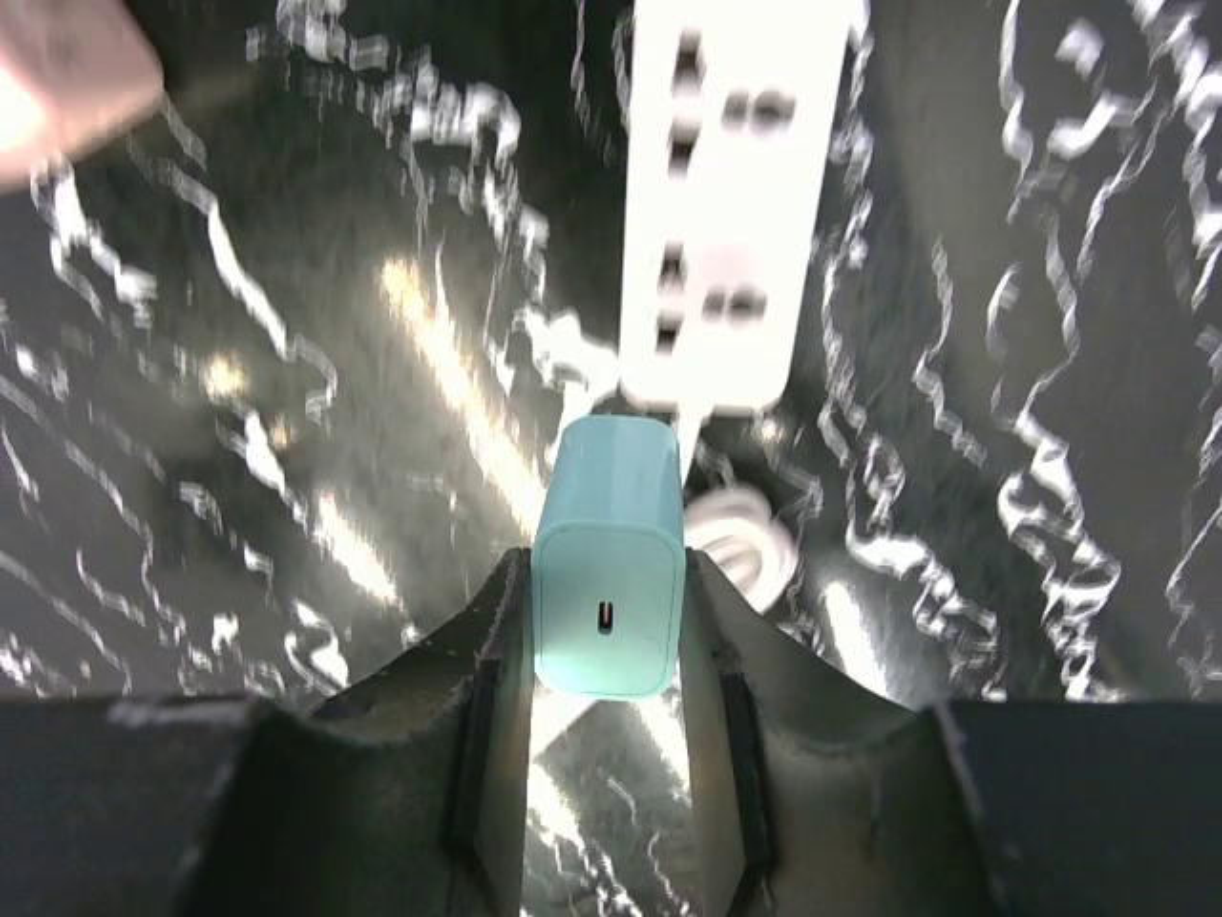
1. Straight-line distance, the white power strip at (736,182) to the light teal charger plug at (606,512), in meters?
0.11
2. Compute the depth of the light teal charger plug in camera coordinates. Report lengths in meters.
0.13
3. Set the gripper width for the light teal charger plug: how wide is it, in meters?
0.03
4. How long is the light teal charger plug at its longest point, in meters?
0.06
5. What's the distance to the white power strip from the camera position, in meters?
0.19
